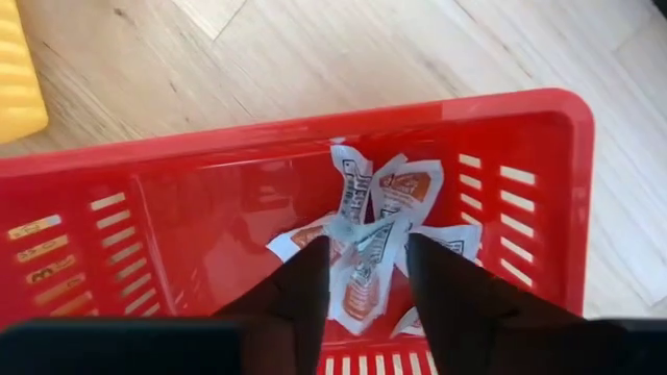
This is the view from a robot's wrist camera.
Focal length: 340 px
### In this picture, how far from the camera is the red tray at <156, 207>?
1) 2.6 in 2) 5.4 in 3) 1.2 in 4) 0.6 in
2) 5.4 in

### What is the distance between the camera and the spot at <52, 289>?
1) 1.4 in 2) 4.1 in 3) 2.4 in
2) 4.1 in

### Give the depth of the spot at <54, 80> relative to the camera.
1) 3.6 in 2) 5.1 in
2) 5.1 in

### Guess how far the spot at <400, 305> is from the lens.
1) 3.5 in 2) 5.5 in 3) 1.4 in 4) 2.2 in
2) 5.5 in

